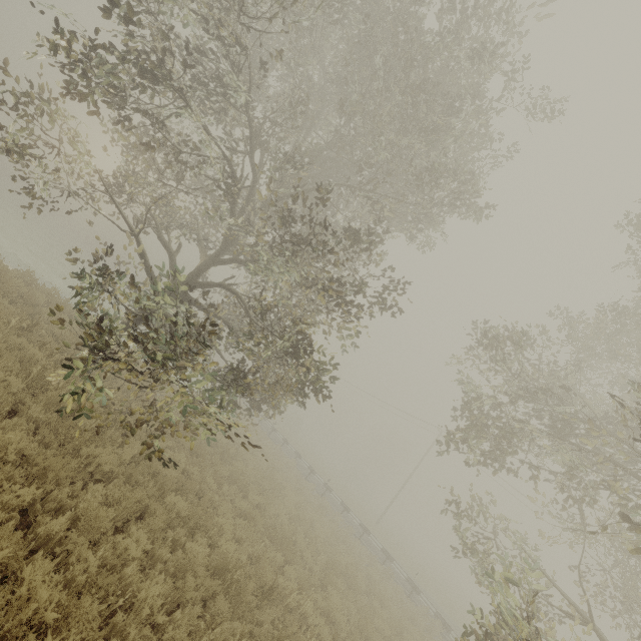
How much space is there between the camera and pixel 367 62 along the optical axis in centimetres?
1076

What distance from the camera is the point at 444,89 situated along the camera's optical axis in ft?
32.8

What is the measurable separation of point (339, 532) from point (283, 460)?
20.4ft

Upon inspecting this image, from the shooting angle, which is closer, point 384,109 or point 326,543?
point 384,109

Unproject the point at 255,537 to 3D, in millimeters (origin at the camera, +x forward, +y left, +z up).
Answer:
(8938, 1801, -6047)

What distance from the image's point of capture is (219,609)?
18.7 feet

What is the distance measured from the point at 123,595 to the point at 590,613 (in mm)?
10402

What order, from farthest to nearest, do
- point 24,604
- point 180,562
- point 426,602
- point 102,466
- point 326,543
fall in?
point 426,602
point 326,543
point 102,466
point 180,562
point 24,604

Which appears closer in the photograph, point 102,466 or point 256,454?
point 102,466

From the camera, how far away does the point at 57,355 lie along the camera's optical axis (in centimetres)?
840

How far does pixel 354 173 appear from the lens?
12789 mm

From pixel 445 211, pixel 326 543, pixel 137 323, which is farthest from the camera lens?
pixel 326 543

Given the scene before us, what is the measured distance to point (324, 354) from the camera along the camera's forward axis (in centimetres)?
701

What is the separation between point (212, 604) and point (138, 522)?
1.96 meters

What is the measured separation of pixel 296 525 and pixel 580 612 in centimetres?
910

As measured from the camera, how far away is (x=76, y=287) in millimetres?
6250

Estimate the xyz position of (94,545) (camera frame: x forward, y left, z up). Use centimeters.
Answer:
(524, 369, -367)

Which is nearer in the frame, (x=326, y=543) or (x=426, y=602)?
(x=326, y=543)

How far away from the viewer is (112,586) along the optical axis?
4320mm

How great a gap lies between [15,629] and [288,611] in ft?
20.4

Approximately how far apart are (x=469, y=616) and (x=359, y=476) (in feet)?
111

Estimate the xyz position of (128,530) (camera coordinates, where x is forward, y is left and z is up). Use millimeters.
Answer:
(5445, 3259, -3565)

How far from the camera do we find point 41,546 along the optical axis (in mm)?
4469
